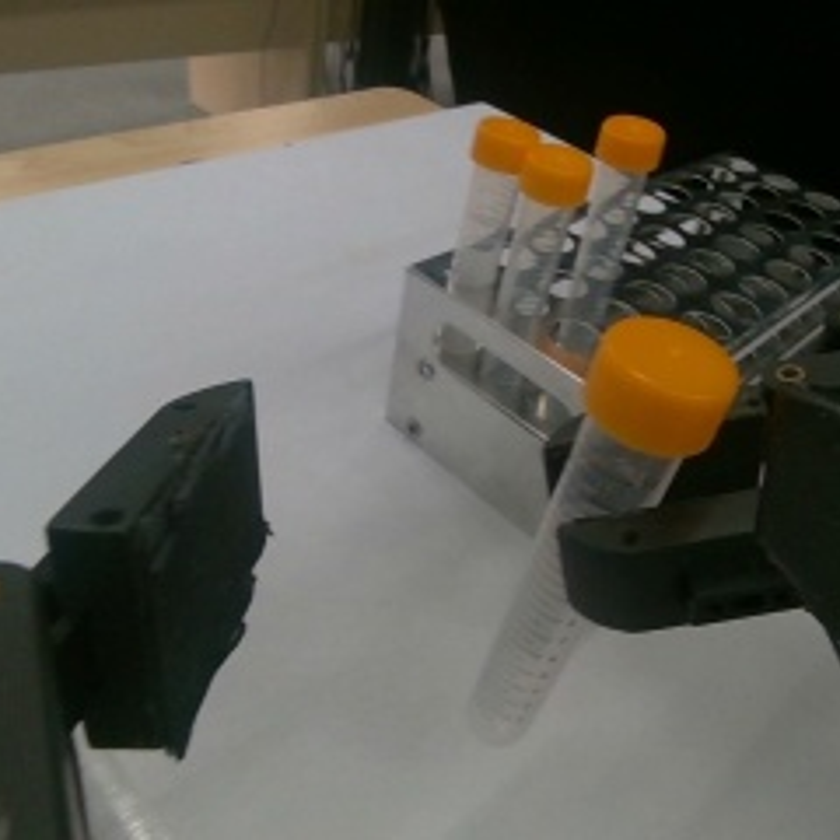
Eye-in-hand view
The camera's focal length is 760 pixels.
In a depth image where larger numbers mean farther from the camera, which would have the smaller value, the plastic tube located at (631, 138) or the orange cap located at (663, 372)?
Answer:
the orange cap
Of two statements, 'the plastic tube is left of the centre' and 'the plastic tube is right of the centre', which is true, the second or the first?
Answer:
the second
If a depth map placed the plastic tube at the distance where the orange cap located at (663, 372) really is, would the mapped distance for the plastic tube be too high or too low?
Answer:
too low
